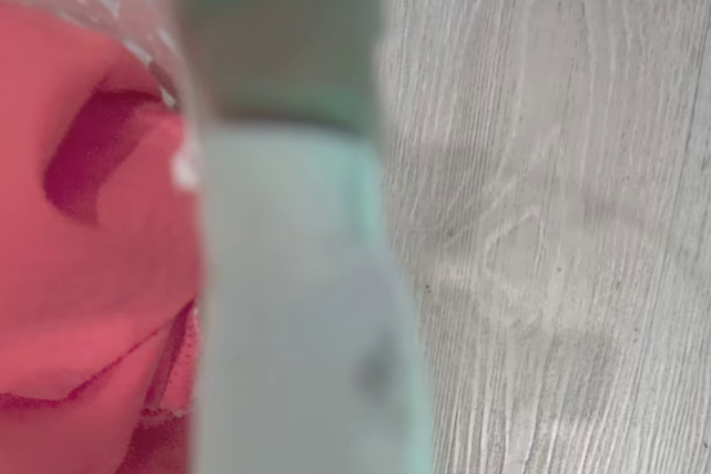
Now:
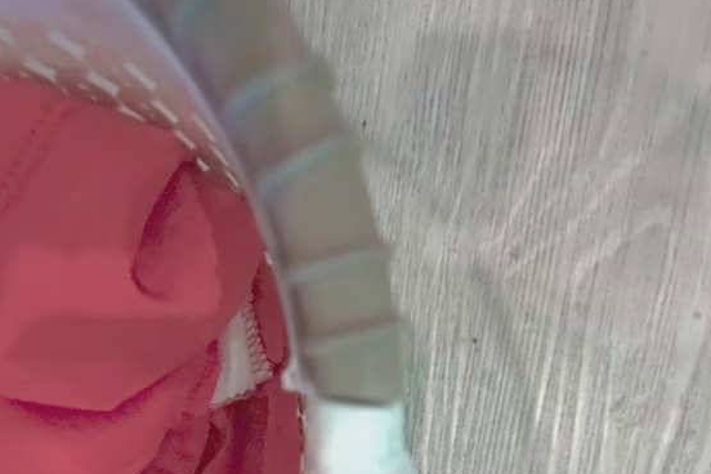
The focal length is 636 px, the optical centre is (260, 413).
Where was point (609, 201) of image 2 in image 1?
[504, 201]
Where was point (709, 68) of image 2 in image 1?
[558, 125]
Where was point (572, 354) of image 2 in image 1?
[486, 294]
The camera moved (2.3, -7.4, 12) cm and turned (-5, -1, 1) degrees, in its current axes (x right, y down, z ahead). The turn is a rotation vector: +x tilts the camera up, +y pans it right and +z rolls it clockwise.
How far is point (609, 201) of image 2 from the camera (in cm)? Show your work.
In image 1: (504, 201)
Lens distortion: small
Without the rotation = (504, 201) rotated by (5, 1, -1) degrees = (521, 131)
Disparity in x = 521 - 609 = -88 px
Pixels from centre = 521 - 260 = 261 px
Depth = (focal length · move right - pixels from centre · move ahead) / disparity = (636 · 2.3 - 261 · 12) / (-88) = (1462.8 - 3132) / (-88) = -1669.2 / (-88) = 19.0 cm
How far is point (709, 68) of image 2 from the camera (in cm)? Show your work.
In image 1: (558, 125)
Lens distortion: too large to triangulate
Estimated depth ≈ 17.4 cm
